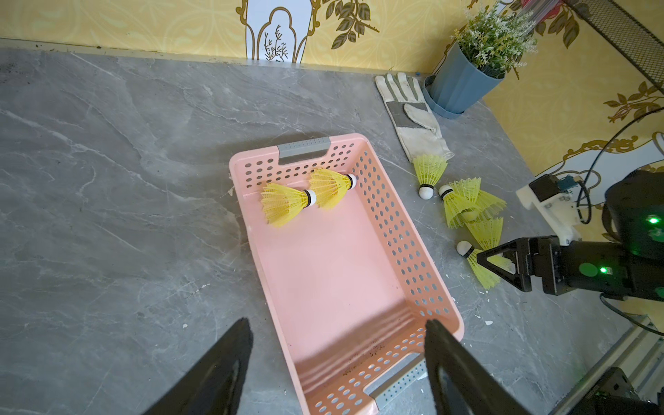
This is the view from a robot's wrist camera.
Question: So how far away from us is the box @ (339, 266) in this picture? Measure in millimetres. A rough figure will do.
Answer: 353 mm

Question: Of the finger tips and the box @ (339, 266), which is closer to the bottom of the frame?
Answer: The finger tips

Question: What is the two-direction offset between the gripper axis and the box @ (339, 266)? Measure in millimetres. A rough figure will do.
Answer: Right 9 mm, then down 155 mm

